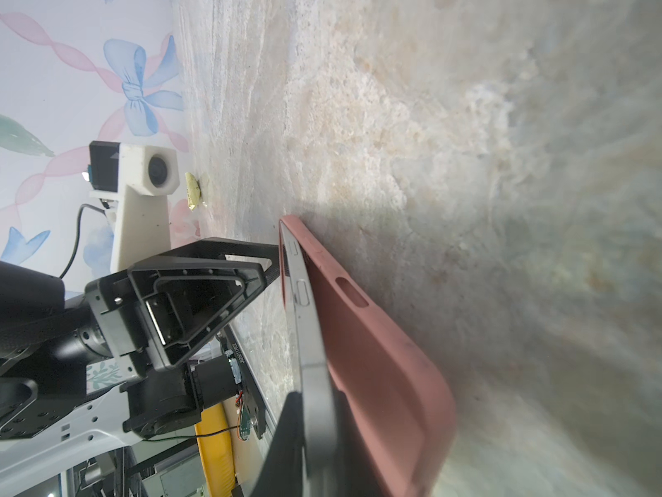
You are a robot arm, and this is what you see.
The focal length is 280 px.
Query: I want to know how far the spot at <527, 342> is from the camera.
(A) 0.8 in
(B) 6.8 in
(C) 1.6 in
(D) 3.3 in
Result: (D)
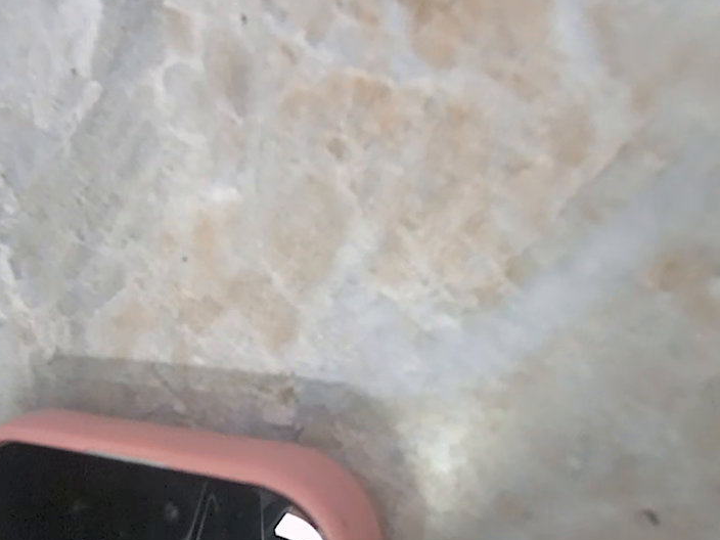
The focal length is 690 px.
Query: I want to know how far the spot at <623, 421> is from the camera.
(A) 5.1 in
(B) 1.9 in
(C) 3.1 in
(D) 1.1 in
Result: (C)
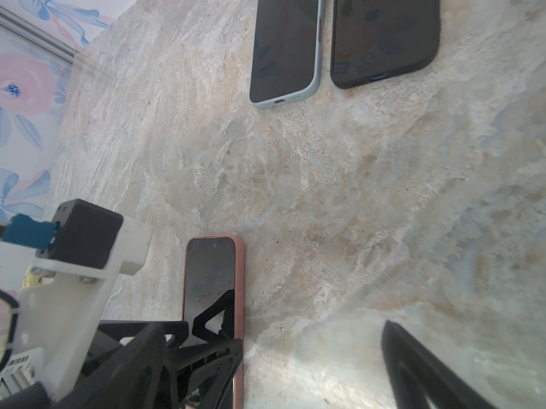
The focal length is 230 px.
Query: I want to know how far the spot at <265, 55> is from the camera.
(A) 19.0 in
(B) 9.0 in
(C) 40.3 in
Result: (B)
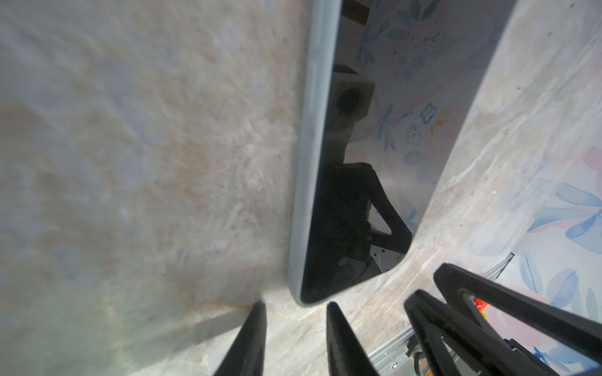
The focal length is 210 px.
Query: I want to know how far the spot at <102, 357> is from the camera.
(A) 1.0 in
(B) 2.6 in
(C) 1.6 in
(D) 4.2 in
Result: (B)
